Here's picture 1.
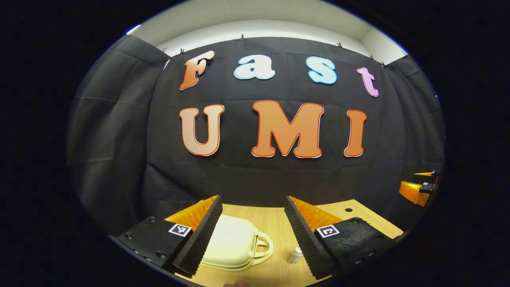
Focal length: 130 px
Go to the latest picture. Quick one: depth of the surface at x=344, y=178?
61.9 centimeters.
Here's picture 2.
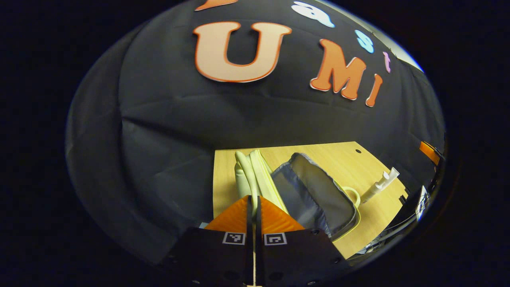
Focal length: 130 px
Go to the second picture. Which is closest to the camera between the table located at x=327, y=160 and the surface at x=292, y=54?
The surface at x=292, y=54.
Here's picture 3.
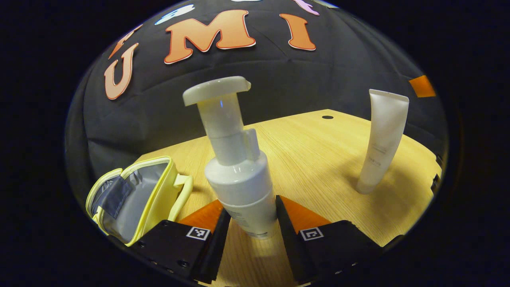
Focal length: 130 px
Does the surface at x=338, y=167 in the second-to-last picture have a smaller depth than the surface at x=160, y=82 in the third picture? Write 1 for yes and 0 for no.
0
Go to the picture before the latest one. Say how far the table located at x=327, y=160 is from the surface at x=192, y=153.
74.2 centimeters.
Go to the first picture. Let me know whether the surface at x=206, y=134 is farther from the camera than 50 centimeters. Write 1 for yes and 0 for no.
1
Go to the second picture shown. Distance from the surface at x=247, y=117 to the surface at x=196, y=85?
26.0 centimeters.
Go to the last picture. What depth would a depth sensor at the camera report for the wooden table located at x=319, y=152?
29.9 centimeters.
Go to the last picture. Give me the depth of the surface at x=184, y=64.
36.0 centimeters.
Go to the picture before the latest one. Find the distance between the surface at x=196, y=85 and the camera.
38.2 centimeters.
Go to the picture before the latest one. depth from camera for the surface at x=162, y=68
29.5 centimeters.
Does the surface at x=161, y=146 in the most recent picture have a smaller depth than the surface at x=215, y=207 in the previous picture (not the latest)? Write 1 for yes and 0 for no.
0
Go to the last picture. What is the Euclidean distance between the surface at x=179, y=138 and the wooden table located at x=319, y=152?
60.6 centimeters.
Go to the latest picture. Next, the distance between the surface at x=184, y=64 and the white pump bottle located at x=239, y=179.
56.8 centimeters.
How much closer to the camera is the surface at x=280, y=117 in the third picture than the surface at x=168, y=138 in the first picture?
13.6 centimeters.
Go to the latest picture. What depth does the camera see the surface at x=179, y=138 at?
55.7 centimeters.
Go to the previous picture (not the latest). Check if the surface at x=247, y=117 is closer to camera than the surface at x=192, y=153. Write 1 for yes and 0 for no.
1
